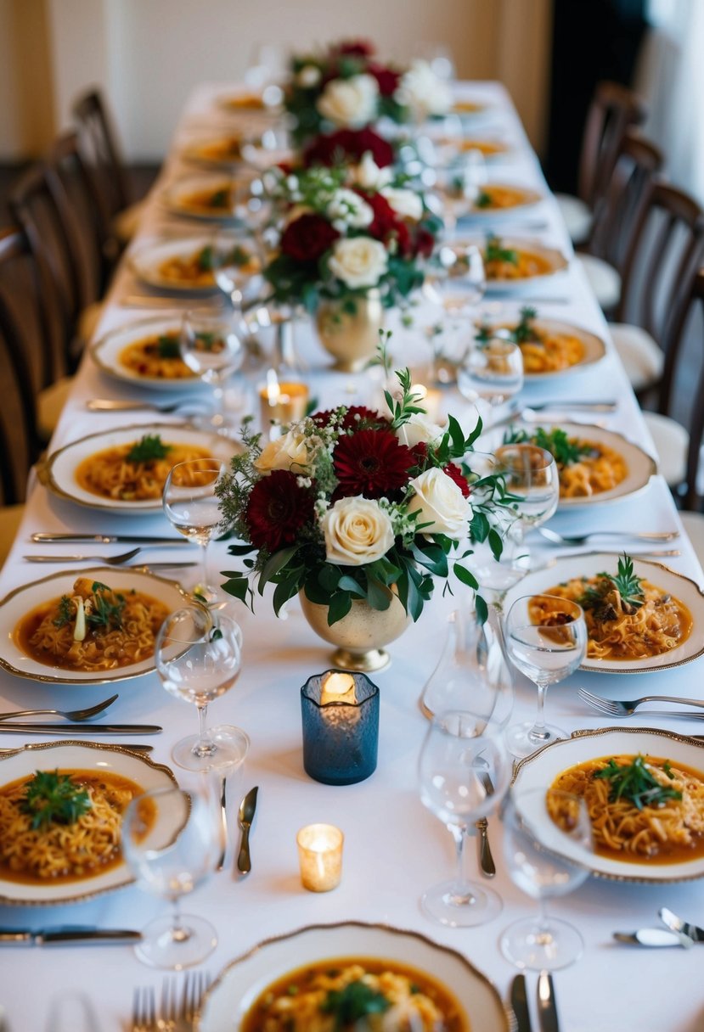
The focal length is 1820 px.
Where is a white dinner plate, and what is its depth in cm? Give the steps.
Pixel: (115, 438)
Edge pixels: (42, 481), (228, 438)
Apparent size = √((228 - 42)² + (481 - 438)²) = 191 px
Real size ≈ 25.4 cm
Depth = focal length · real size / apparent size = 1820 · 25.4 / 191 = 242.0 cm
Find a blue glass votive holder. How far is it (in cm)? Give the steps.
Pixel: (340, 726)
Edge pixels: (339, 670), (340, 783)
Apparent size = √((340 - 339)² + (783 - 670)²) = 113 px
Real size ≈ 11.5 cm
Depth = focal length · real size / apparent size = 1820 · 11.5 / 113 = 185.2 cm
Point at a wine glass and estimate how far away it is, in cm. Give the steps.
Pixel: (461, 803)
Edge pixels: (459, 927), (464, 710)
Apparent size = √((464 - 459)² + (927 - 710)²) = 217 px
Real size ≈ 19.9 cm
Depth = focal length · real size / apparent size = 1820 · 19.9 / 217 = 166.9 cm
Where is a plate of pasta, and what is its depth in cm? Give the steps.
Pixel: (128, 464)
Edge pixels: (43, 483), (233, 442)
Apparent size = √((233 - 43)² + (483 - 442)²) = 194 px
Real size ≈ 25.5 cm
Depth = focal length · real size / apparent size = 1820 · 25.5 / 194 = 239.2 cm
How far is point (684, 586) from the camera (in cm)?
210.8
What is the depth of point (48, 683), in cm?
196.8
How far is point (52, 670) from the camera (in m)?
1.973
